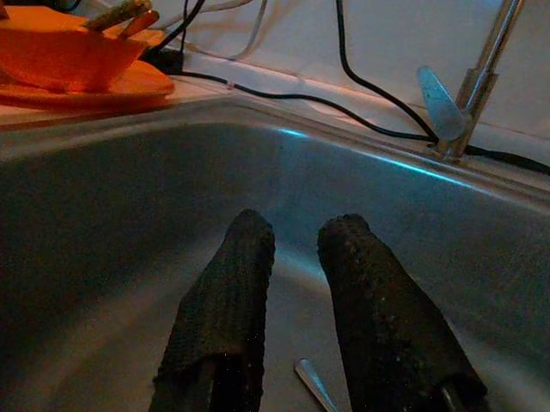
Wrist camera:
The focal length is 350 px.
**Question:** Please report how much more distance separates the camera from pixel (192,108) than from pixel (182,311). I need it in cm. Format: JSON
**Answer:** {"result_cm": 30.3}

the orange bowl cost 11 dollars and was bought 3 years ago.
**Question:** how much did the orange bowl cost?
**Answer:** the orange bowl cost 11 dollars.

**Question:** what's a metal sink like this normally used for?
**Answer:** washing dishes

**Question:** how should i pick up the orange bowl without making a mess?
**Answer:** keep it level and grip it firmly so the utensils sticking out don't tip or fall.

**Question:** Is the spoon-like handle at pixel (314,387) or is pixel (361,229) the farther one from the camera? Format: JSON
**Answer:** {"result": "spoon-like handle at pixel (314,387)"}

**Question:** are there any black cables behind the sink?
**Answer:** yes, along the wall

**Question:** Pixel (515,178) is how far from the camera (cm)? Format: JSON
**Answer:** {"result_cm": 34.0}

